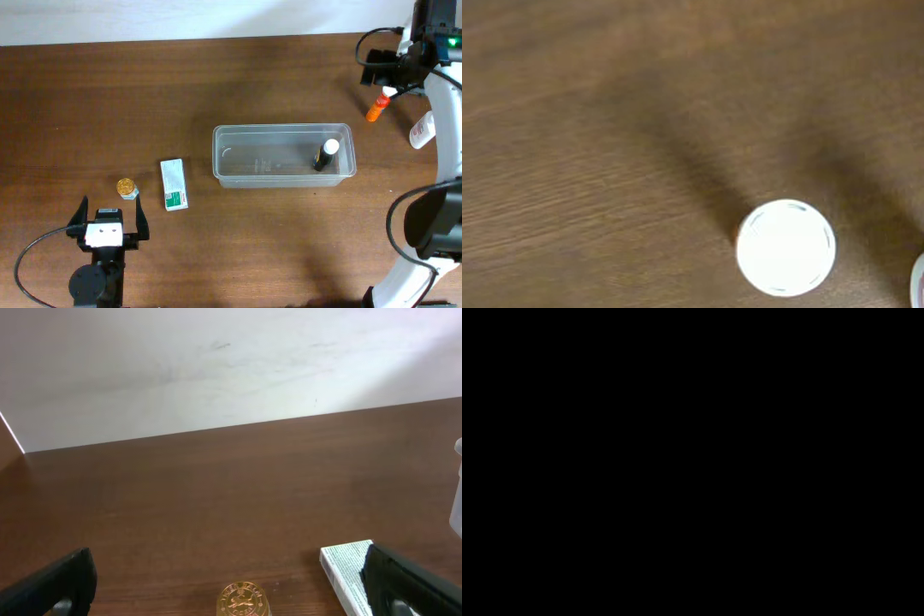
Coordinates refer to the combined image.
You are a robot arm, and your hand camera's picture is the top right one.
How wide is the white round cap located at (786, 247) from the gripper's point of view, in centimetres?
3.6cm
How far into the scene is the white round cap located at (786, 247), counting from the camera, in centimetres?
15.5cm
